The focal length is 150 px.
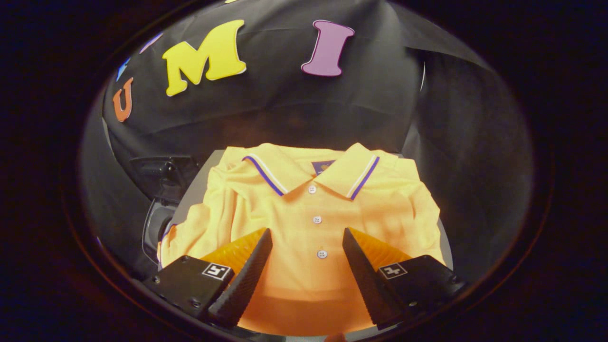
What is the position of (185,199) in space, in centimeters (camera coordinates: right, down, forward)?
(-16.7, 4.2, 15.3)

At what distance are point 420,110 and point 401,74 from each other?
0.554 ft

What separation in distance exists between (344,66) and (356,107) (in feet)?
0.59

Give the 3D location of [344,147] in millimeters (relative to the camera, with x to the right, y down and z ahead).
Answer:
(152, -118, 626)

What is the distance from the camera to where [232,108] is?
18.03 inches

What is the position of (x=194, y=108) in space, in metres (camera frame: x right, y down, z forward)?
(-0.440, -0.287, 0.415)

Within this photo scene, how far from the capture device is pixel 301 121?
0.54 meters

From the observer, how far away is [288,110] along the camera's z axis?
502 mm

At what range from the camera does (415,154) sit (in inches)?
18.88

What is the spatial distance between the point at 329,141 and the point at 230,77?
47.6cm

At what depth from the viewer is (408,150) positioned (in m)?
0.51

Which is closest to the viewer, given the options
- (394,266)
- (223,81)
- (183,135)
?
(394,266)

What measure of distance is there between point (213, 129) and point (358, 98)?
0.57 meters

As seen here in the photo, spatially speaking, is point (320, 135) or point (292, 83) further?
point (320, 135)

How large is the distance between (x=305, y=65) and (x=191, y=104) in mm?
454

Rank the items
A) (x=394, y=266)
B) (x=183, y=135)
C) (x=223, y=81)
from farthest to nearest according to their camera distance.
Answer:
1. (x=183, y=135)
2. (x=223, y=81)
3. (x=394, y=266)

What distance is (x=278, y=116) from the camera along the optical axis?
1.686 ft

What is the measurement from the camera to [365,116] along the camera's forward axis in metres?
0.51

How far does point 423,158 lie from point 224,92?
0.77 meters

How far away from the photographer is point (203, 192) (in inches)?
6.58

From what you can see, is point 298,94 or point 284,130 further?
point 284,130

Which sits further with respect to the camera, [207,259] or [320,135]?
[320,135]

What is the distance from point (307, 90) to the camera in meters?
0.44
